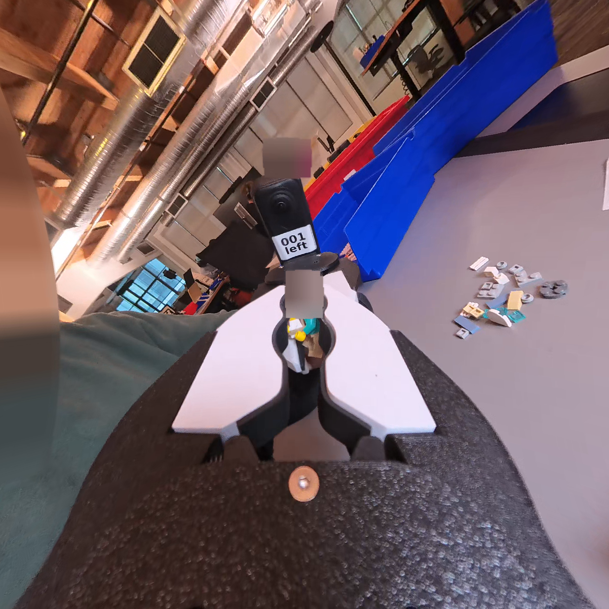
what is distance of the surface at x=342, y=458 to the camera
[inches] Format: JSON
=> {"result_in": 9.3}
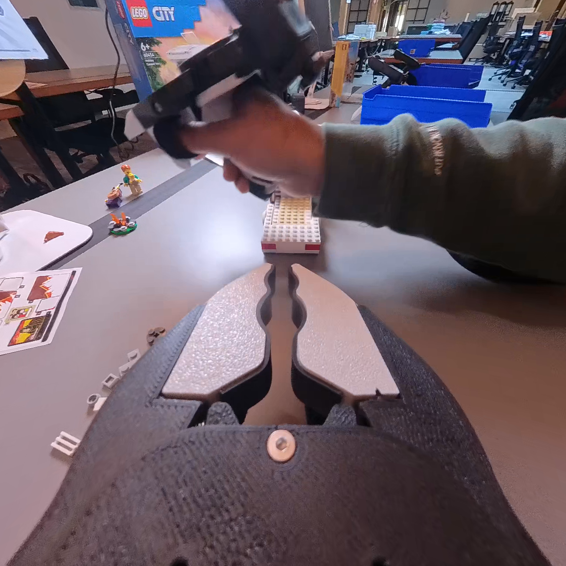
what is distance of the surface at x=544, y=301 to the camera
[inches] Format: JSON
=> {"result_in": 8.8}
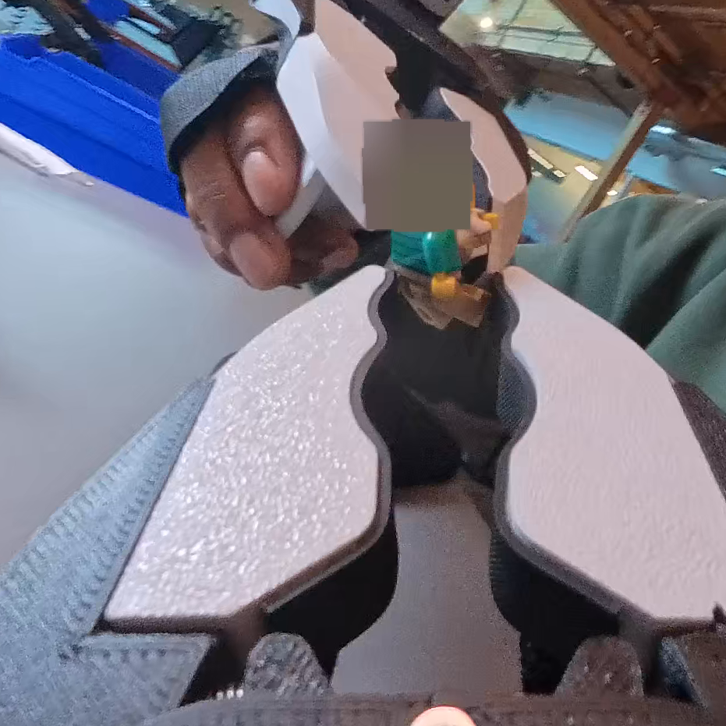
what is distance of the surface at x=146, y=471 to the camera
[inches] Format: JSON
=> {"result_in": 3.3}
